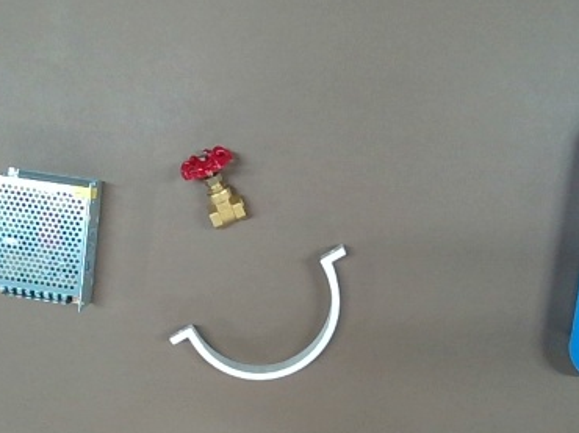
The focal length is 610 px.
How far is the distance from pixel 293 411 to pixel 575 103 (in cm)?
41.8

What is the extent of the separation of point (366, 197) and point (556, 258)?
202mm

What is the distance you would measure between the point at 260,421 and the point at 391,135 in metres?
0.328

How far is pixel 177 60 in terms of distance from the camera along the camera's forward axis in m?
0.604

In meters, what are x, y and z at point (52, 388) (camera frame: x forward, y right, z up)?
(0.632, -0.258, -0.187)

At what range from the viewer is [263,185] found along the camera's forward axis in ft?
2.016

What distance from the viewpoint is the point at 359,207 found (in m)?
0.617

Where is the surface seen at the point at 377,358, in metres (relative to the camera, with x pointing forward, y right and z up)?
(0.630, 0.092, -0.150)

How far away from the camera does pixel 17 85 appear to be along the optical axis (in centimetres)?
60.5

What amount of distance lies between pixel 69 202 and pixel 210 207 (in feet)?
0.444

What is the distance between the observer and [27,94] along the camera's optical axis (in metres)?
0.606

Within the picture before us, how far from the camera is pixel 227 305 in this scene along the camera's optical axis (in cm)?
62.5

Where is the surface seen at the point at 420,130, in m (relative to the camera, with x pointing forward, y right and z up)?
(0.612, 0.127, 0.083)

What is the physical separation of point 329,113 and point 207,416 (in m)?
0.342

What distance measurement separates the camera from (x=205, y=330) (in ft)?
2.058

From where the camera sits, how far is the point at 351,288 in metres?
0.624

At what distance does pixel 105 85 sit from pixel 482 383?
1.617ft

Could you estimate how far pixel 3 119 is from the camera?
0.608 metres
